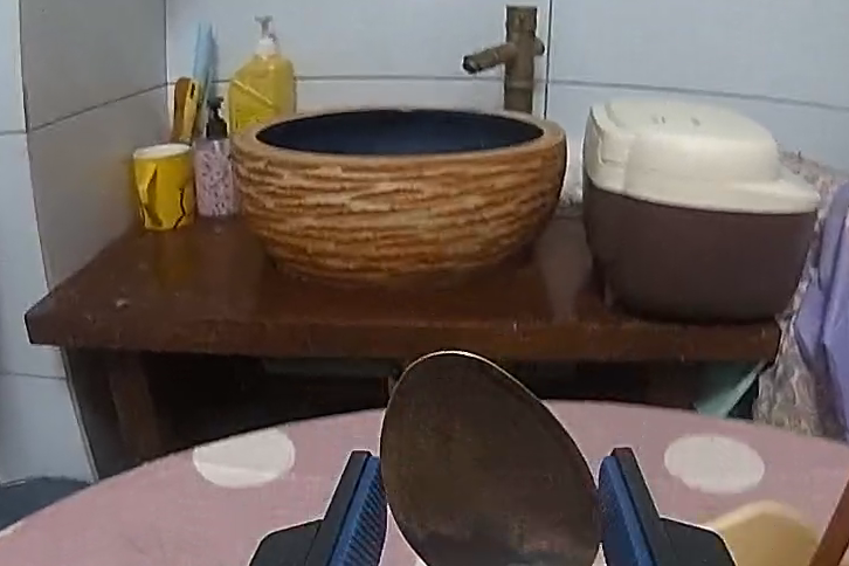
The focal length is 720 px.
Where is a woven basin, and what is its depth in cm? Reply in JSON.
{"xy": [358, 195], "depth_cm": 64.3}
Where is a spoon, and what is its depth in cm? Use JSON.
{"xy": [488, 481], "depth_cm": 12.2}
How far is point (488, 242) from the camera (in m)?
0.708
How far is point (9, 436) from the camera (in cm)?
76.3
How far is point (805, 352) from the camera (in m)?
0.678
